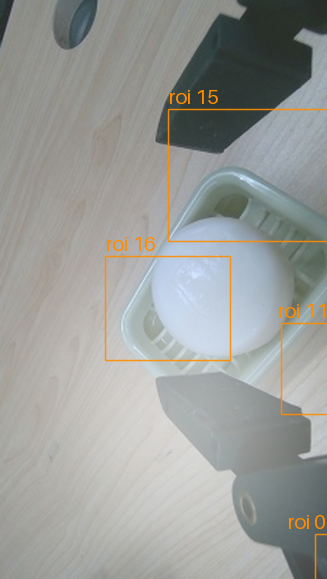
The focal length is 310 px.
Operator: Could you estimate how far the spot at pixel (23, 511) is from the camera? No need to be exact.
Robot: 0.32 m
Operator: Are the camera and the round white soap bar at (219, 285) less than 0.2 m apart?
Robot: Yes
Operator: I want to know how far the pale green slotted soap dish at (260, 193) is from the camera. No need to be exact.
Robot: 0.14 m
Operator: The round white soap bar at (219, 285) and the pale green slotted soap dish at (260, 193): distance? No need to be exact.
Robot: 0.05 m
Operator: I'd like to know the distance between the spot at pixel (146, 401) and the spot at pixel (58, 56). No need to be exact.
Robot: 0.28 m
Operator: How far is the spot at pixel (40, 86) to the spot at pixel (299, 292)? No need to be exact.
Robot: 0.27 m
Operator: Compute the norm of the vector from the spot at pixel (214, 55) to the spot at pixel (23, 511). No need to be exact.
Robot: 0.41 m
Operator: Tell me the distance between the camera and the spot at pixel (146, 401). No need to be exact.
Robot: 0.23 m
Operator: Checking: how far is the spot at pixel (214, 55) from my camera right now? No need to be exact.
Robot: 0.06 m
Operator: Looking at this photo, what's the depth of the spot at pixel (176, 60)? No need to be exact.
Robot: 0.20 m
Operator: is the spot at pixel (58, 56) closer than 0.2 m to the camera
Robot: No
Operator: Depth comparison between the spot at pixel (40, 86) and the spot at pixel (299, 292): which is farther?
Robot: The spot at pixel (40, 86)
